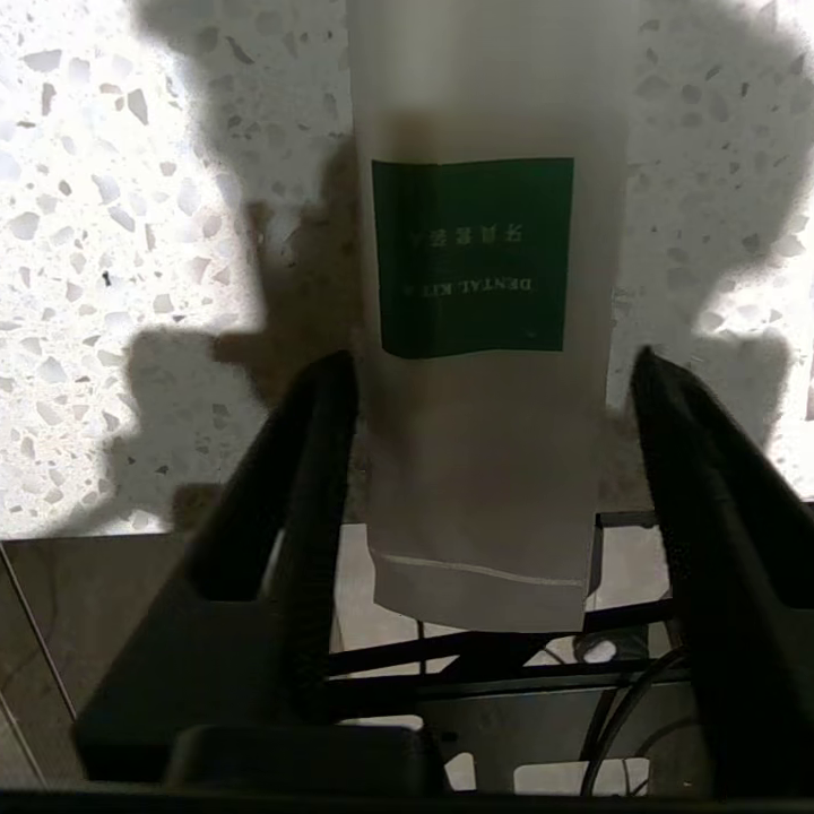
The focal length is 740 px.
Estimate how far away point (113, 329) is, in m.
0.12
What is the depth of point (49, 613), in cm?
61.7
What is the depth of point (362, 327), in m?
0.12
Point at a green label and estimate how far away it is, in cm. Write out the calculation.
Pixel: (475, 216)
Opposite edges: (378, 260), (568, 257)
Size in the image = √((568 - 378)² + (260 - 257)²) = 190 px
Real size ≈ 2.9 cm
Depth = focal length · real size / size in the image = 740 · 2.9 / 190 = 11.3 cm
